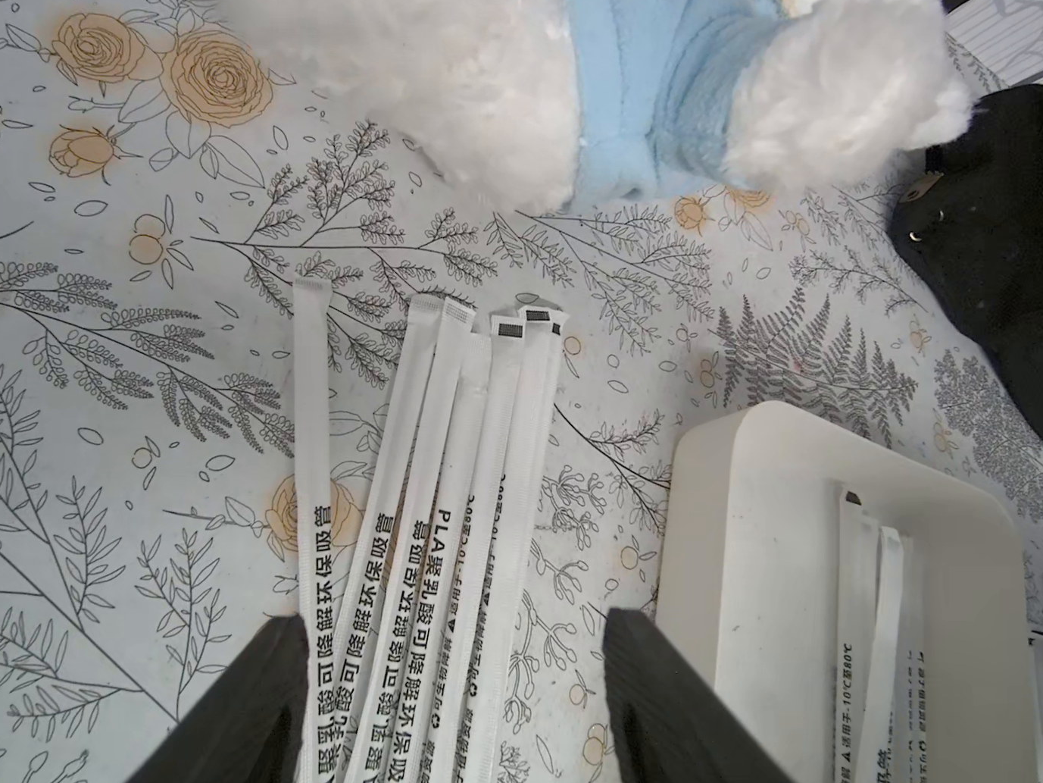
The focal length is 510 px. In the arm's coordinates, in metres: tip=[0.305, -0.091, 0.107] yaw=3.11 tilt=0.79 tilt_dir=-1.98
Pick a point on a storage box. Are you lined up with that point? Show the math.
Storage box: at (765, 465)
Going straight down, the gripper lands at: (353, 563)
Gap right in the image ~ 0.200 m
Gap up in the image ~ 0.033 m
Image right, in the arm's axes = (cos(yaw), sin(yaw)) = (cos(3.11), sin(3.11)) = (-1.000, 0.032)
Image up, in the arm's axes = (-sin(yaw), cos(yaw)) = (-0.032, -1.000)
Move = gap right * image right + gap up * image up = 0.200 * (-1.000, 0.032) + 0.033 * (-0.032, -1.000) = (-0.201, -0.027) m
New position = tip + move = (0.305, -0.091) + (-0.201, -0.027) = (0.104, -0.118) m
Length of the move = sqrt((-0.201)**2 + (-0.027)**2) = 0.203 m
Lined up (within 0.02 m)? 0.203 >= 0.02, so no
